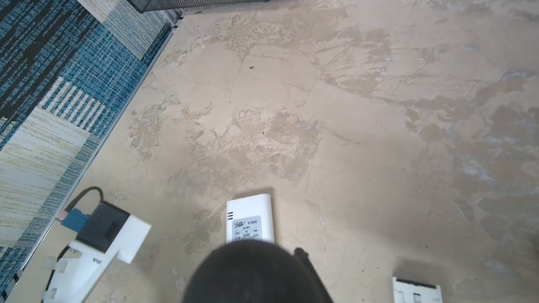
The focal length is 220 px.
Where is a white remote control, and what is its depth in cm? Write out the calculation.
Pixel: (248, 217)
Edges: (225, 219), (272, 218)
Apparent size = sqrt((272 - 225)^2 + (219 - 218)^2) = 47 px
Actual size: about 5.4 cm
Depth = focal length * actual size / apparent size = 220 * 5.4 / 47 = 25.3 cm
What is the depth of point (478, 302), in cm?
16.3
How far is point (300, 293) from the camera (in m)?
0.06
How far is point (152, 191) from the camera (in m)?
0.35
